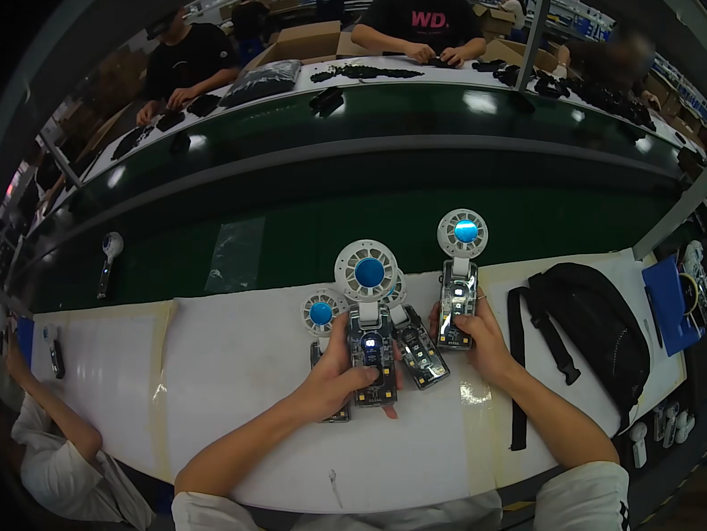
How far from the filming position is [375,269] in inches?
10.06

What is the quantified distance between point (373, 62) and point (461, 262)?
3.122ft

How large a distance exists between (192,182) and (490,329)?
2.569ft

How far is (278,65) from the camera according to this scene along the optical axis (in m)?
0.795

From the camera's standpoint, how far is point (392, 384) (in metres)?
0.259

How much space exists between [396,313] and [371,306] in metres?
0.079

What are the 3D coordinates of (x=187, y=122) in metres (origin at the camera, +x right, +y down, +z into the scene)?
(-0.620, -0.518, 0.774)

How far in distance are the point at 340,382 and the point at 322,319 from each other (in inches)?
3.91

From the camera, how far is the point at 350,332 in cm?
26.9

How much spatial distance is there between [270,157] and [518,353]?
731mm

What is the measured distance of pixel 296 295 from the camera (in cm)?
39.7

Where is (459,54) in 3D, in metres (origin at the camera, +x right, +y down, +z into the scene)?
(0.376, -0.823, 0.773)

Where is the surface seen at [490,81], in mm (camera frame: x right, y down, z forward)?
(473, -678, 746)

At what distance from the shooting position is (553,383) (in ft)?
0.968

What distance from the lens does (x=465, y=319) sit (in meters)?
0.282

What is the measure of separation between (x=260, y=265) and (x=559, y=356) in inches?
19.40

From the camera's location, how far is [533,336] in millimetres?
327

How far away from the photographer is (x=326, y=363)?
0.259 metres
